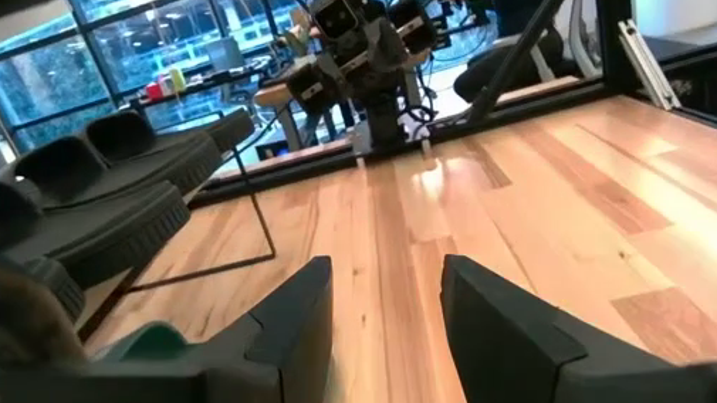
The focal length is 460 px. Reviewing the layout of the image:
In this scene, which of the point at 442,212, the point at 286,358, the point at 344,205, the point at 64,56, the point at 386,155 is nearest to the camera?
the point at 286,358

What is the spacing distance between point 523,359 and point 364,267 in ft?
1.327

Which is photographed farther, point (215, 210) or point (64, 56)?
point (64, 56)

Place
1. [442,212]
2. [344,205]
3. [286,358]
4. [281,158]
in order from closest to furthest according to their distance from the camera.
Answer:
1. [286,358]
2. [442,212]
3. [344,205]
4. [281,158]

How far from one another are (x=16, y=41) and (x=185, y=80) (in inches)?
61.60

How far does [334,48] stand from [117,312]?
1.338 feet

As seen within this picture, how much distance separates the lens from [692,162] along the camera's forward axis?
18.65 inches

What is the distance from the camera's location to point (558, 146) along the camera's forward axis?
610 millimetres

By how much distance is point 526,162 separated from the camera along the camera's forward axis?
1.942 feet

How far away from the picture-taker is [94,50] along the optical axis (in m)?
4.081

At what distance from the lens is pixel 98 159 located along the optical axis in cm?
38.5

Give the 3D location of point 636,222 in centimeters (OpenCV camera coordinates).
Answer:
(24.6, 1.8, 41.0)

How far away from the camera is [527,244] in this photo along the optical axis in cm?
42.6

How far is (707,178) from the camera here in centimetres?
44.1

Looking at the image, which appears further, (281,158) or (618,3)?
(281,158)

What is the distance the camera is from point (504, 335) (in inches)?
2.86

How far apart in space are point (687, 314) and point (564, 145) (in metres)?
0.338

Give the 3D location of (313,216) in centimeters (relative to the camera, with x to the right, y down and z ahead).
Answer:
(-6.2, 2.0, 62.8)

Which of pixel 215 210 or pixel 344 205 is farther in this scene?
pixel 215 210

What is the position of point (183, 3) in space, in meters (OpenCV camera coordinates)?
(-1.537, -1.742, 3.968)

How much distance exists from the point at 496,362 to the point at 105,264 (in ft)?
0.653

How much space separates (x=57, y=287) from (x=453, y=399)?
0.768 feet

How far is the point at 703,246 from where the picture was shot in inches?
14.10
